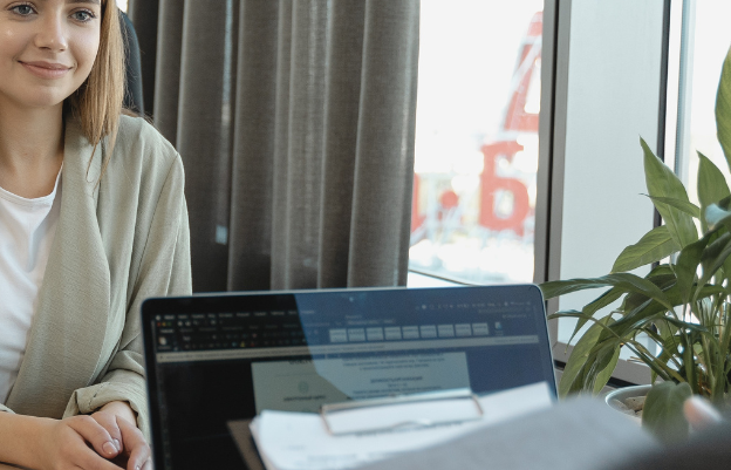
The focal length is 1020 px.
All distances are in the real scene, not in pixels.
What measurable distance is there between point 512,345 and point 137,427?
1.98ft

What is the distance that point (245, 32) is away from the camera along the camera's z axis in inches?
90.9

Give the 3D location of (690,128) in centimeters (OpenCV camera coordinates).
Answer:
(53, -17, 176)

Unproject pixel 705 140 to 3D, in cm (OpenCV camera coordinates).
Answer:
(55, -15, 173)

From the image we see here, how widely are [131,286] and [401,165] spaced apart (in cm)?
57

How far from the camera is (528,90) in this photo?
1.92 m

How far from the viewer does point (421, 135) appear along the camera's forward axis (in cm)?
218

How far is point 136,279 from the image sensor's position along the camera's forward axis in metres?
1.50

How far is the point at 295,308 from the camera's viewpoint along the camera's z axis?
776mm

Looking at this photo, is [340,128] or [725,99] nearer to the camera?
[725,99]

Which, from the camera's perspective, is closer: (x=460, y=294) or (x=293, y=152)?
(x=460, y=294)

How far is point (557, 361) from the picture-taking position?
174cm

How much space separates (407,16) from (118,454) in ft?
3.43

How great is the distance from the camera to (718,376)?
1045 millimetres

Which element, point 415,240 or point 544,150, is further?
point 415,240

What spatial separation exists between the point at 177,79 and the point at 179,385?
6.63 feet

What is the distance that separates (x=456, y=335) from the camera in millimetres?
779

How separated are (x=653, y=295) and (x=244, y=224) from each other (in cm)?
136

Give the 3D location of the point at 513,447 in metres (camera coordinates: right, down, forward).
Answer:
(0.07, 0.10, 0.46)

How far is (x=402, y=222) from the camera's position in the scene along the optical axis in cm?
186

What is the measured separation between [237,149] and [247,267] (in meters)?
0.27

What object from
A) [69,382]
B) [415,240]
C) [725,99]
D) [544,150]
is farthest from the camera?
[415,240]

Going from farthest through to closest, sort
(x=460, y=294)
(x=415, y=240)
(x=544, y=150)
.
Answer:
(x=415, y=240)
(x=544, y=150)
(x=460, y=294)
